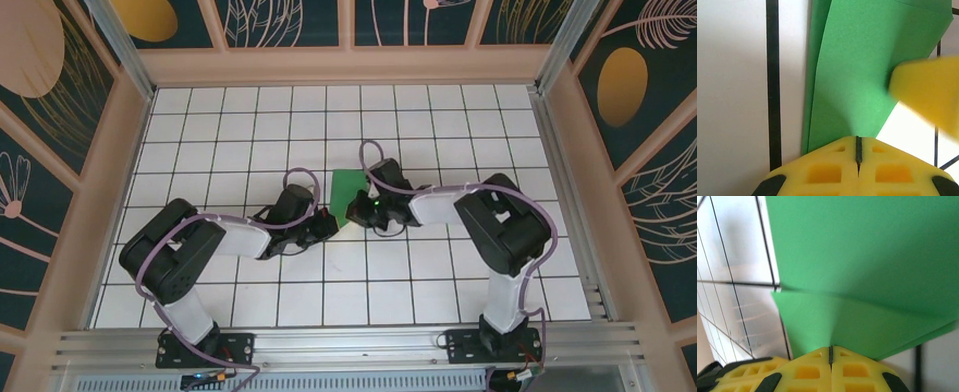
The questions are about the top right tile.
The paper at (x=868, y=50), left or right of the fingertips, and how much? Reply in plain English.

0.4cm to the right, more or less.

Please tell me the depth of the paper at (x=868, y=50) as seen from the camera. Reply in plain English.

I'd say 10.0cm.

What is the vertical displacement of the paper at (x=868, y=50) from the gripper axis in the gripper's own frame? Reply in plain English.

About 3.3cm up.

